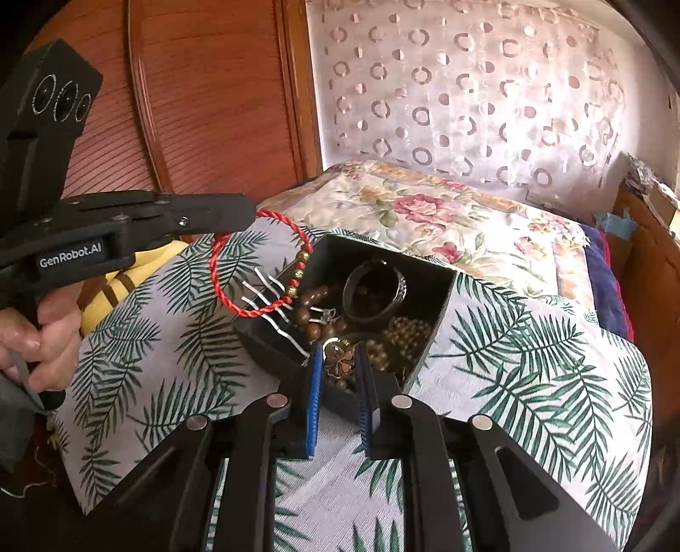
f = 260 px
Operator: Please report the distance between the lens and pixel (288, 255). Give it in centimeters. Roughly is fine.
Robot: Somewhere near 33 centimeters.
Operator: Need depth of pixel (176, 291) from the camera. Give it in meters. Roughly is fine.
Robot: Around 0.30 meters.
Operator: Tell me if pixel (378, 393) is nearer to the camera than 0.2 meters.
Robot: Yes
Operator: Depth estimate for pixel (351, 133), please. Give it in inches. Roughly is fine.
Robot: 75 inches.
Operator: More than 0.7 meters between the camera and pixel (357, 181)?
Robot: Yes
